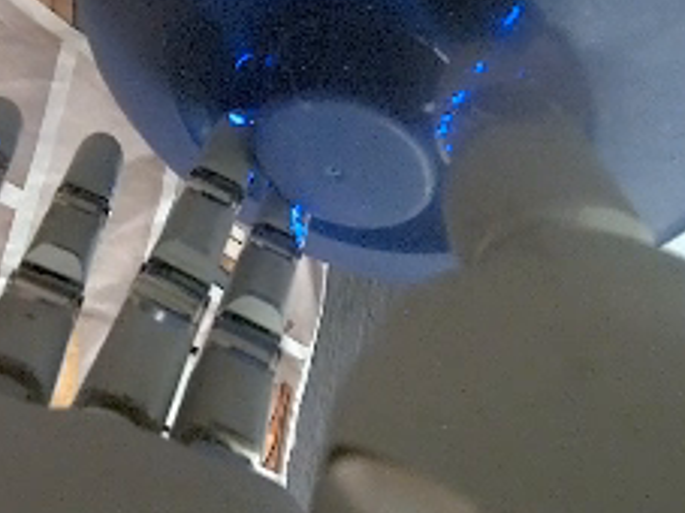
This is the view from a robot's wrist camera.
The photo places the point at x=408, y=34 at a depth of 12.6 cm.
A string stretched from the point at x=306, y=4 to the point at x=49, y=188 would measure 48.0 cm.
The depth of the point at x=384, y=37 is 12.5 cm.
